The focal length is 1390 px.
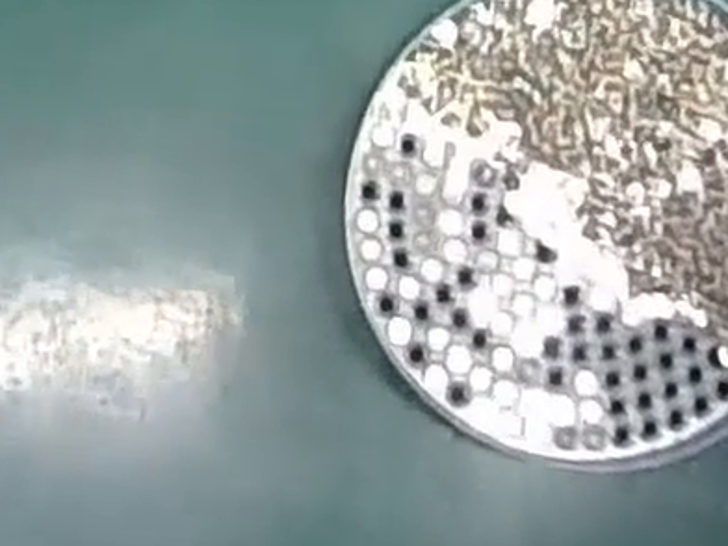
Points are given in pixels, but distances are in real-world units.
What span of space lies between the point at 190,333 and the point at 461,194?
7.2cm

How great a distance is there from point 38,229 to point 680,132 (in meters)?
0.153

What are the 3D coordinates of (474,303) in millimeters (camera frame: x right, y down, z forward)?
(26, 7, 324)

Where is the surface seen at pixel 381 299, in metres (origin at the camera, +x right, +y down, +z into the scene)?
(0.004, 0.006, 0.323)

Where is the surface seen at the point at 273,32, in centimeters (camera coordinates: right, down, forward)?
(-2.2, -5.8, 33.3)

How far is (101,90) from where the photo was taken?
1.086 feet

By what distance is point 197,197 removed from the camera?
332mm

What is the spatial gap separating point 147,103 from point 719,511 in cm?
17.0

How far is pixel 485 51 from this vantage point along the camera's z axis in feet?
1.055

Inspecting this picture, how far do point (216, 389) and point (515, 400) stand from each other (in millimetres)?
71

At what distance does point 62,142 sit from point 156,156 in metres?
0.023

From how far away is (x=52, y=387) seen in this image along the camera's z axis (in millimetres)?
329

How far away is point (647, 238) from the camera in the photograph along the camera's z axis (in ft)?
1.063

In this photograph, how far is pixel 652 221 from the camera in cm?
32.3

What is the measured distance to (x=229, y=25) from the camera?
333 millimetres

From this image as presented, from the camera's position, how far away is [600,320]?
325mm

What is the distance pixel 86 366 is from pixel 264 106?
0.075 m

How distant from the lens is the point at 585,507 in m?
0.336
